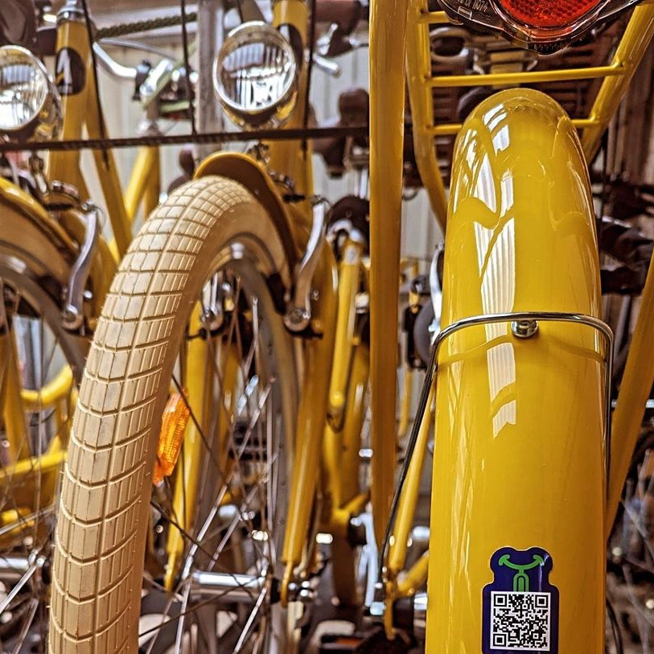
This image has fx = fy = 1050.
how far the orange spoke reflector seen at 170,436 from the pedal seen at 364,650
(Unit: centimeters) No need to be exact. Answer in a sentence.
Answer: A straight line from the orange spoke reflector seen at 170,436 to the pedal seen at 364,650 would be 33 centimeters long.
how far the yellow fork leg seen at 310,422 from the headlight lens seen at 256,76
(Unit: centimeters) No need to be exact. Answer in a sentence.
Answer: A straight line from the yellow fork leg seen at 310,422 to the headlight lens seen at 256,76 would be 30 centimeters long.
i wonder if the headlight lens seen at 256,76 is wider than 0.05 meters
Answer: yes
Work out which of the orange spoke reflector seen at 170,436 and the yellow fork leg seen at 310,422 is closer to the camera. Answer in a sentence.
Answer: Of the orange spoke reflector seen at 170,436 and the yellow fork leg seen at 310,422, the lower depth value goes to the orange spoke reflector.
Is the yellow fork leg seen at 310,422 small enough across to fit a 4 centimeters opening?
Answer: yes
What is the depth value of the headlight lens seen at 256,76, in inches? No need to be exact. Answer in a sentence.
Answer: The headlight lens seen at 256,76 sits 35 inches from the camera.
